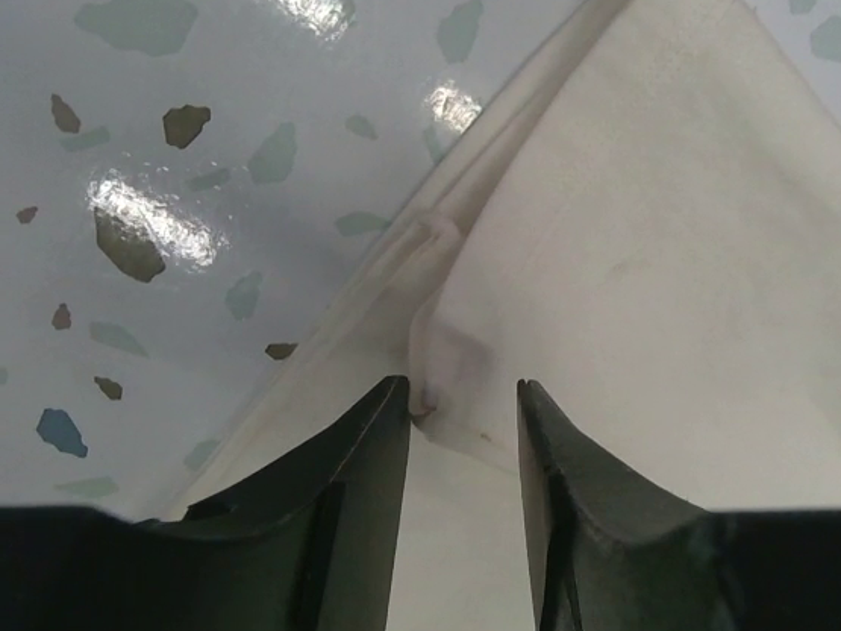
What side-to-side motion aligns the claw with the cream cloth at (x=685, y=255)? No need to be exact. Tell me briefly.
Should be 0.07 m to the right.
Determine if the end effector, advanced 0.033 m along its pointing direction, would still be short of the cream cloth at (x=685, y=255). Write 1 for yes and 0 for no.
1
